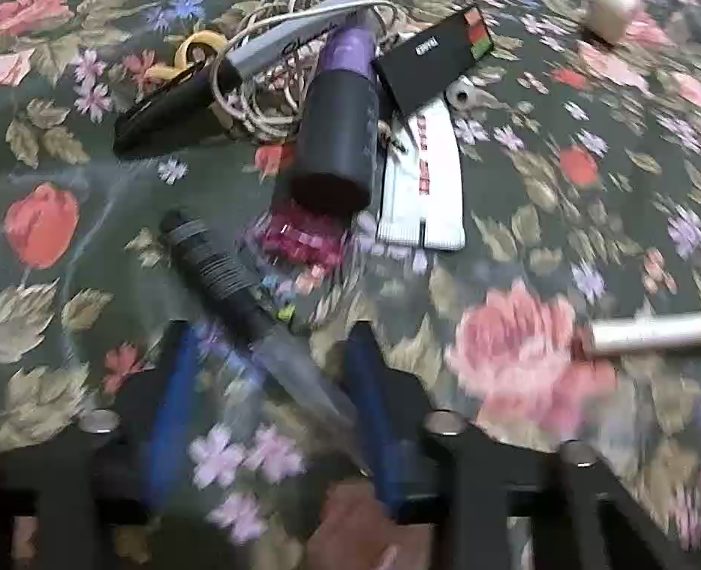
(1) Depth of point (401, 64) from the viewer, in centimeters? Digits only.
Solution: 15.3
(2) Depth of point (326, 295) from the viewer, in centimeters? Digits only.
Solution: 13.8
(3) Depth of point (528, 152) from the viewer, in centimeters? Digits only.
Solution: 17.5
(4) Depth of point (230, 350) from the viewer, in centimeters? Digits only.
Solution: 12.5
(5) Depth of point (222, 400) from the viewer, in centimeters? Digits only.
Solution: 11.9
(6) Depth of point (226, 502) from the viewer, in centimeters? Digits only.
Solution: 10.8
